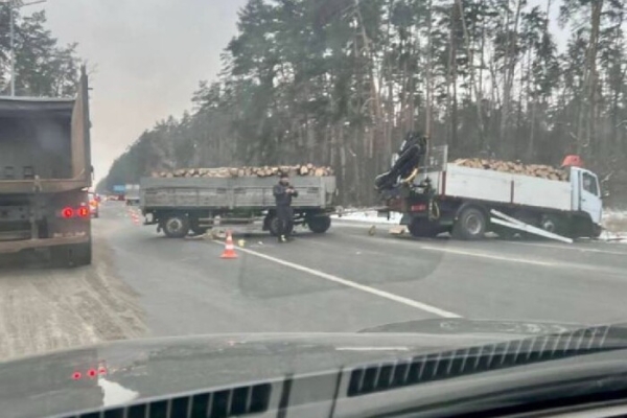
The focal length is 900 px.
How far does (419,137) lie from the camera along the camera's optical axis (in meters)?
24.9

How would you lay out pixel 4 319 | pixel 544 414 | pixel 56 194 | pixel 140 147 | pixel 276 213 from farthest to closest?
1. pixel 140 147
2. pixel 276 213
3. pixel 56 194
4. pixel 4 319
5. pixel 544 414

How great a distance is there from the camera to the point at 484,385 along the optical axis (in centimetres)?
214

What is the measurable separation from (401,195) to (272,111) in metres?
26.7

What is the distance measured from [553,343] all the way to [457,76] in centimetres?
5095

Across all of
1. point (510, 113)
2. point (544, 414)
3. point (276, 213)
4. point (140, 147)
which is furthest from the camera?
point (510, 113)

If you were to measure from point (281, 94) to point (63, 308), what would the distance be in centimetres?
3921

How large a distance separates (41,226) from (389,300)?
6.45 metres

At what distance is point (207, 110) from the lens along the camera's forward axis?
2443 inches

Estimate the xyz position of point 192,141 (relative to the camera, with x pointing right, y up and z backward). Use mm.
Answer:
(-8365, 4672, -62719)

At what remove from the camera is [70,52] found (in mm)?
48000

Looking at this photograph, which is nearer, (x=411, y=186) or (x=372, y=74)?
(x=411, y=186)

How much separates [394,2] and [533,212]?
81.1ft

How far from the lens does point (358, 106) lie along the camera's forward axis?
163ft

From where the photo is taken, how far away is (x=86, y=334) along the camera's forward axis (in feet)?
27.9

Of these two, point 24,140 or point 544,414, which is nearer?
point 544,414

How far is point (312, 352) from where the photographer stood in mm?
3023

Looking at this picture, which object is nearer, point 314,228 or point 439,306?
point 439,306

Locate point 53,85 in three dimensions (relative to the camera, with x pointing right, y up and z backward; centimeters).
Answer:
(-1258, 600, -4384)

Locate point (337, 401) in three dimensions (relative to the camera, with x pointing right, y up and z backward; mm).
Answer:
(54, -439, -2061)

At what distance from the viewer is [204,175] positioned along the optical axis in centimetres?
2527

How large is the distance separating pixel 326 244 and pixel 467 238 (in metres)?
4.62

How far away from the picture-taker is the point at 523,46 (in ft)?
172
